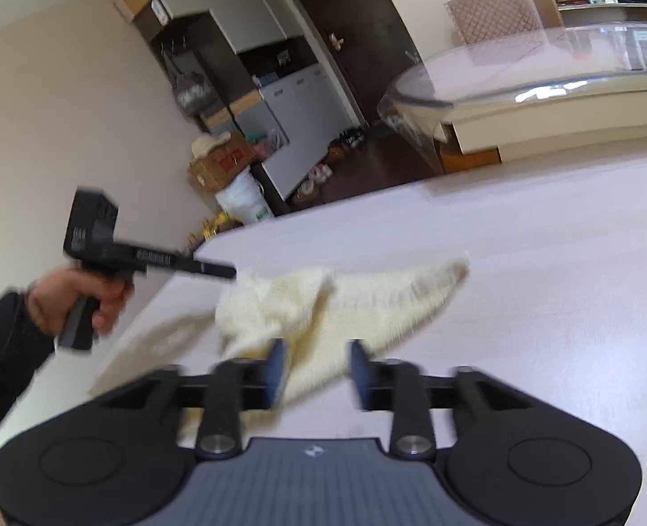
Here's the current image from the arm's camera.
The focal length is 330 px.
Operator: Say the depth of the cardboard box near x=220, y=164. Use m.
Robot: about 2.02 metres
Operator: Is the camera closer to the surface at x=109, y=276 than to the surface at x=412, y=399?
Robot: no
Operator: Please estimate how far the cardboard box near x=220, y=164 lies from the surface at x=166, y=196. Use m.
Robot: about 0.42 metres
